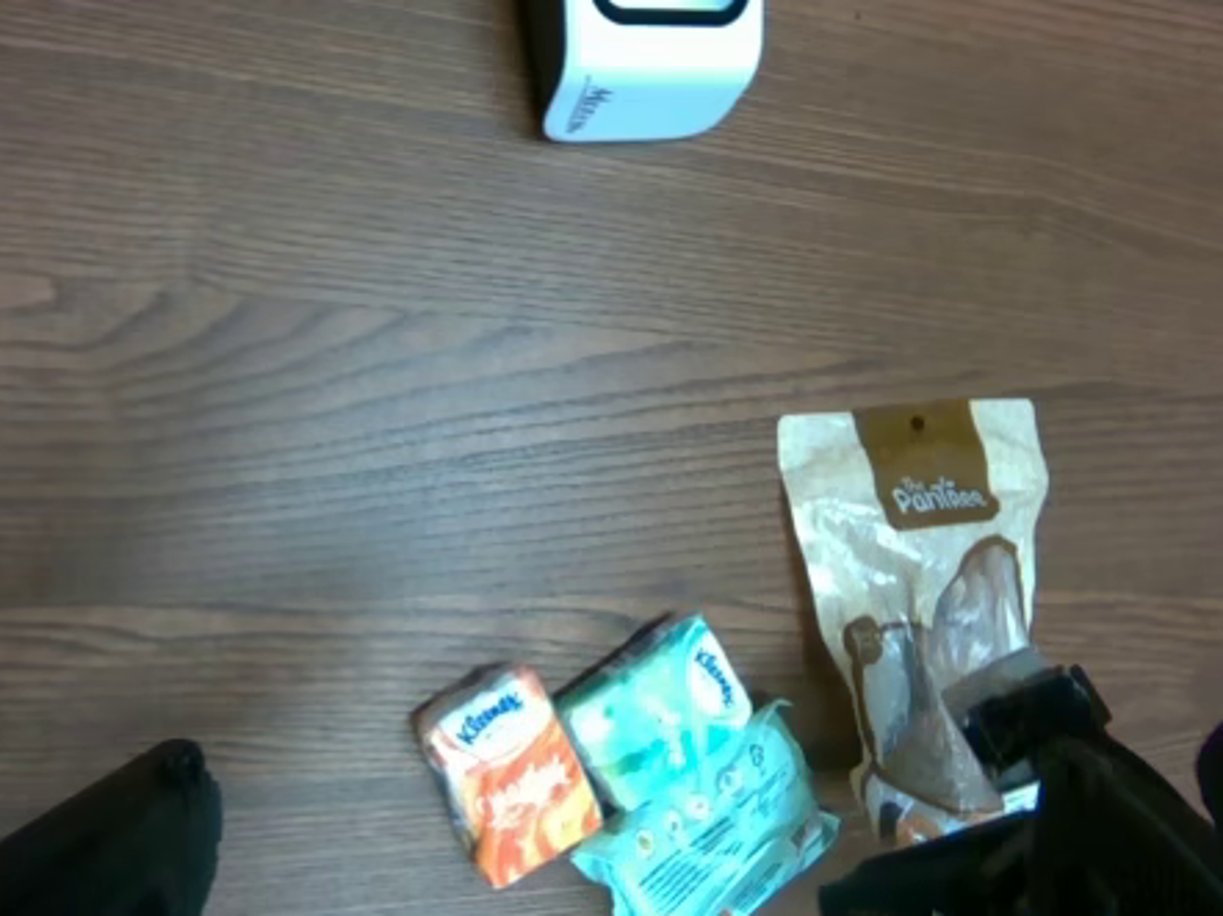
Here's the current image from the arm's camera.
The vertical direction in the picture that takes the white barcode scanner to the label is down.
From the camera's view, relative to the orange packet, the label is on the right.
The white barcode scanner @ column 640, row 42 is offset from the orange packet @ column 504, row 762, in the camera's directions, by 0.05 metres right, 0.29 metres up and 0.01 metres forward.
